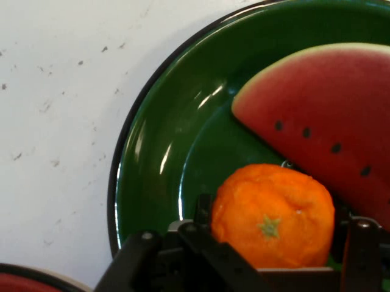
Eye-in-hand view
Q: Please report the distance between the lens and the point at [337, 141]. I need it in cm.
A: 19.1
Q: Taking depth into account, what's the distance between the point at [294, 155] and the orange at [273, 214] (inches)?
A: 2.4
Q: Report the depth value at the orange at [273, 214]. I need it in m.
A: 0.154
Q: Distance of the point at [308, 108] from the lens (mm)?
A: 194
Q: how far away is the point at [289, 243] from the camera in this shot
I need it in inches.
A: 5.8
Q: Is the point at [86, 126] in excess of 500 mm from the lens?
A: no
